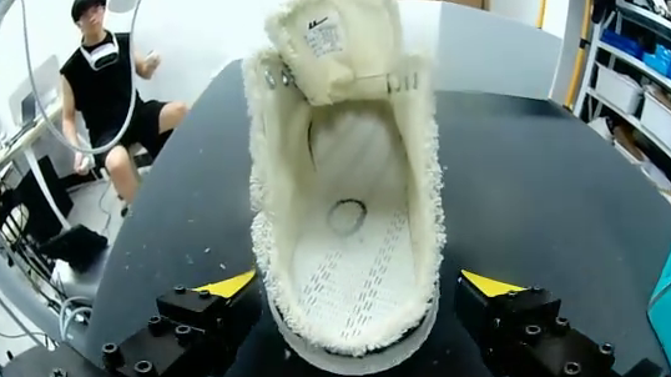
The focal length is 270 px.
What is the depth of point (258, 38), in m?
1.24
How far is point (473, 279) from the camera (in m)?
0.10
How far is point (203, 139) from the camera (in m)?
0.26
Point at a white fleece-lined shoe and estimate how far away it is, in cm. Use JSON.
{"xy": [336, 234], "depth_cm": 14.5}
